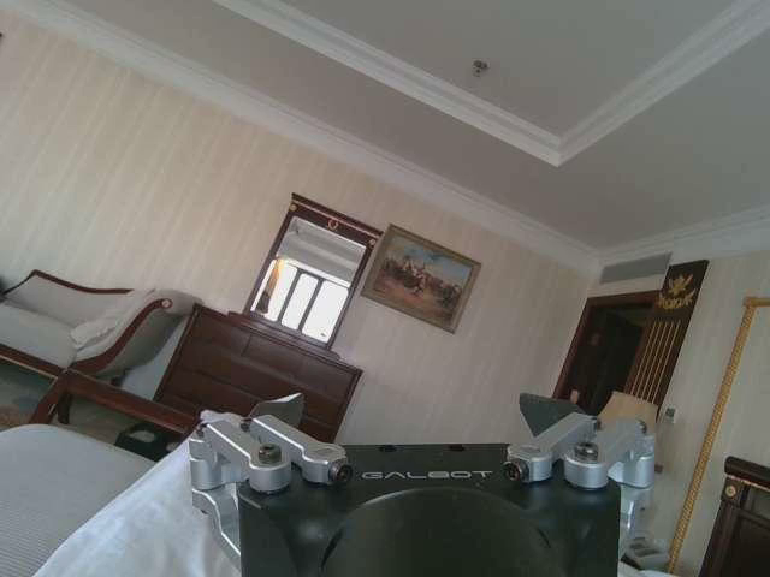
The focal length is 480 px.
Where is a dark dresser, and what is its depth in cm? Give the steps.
Position in the image: (231, 363)
Edges: (177, 349), (342, 417)
Span in pixels = sqrt((342 - 177)^2 + (417 - 349)^2) = 178 px
Physical span: about 113.8 cm
Depth = focal length * physical span / span in pixels = 480 * 113.8 / 178 = 306.9 cm
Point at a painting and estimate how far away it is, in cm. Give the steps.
Position in the image: (418, 277)
Edges: (376, 259), (467, 297)
Span in pixels = sqrt((467 - 376)^2 + (297 - 259)^2) = 99 px
Physical span: about 78.9 cm
Depth = focal length * physical span / span in pixels = 480 * 78.9 / 99 = 382.5 cm
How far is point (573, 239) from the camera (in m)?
3.965
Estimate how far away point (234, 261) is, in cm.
355.1
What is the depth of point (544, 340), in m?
3.892
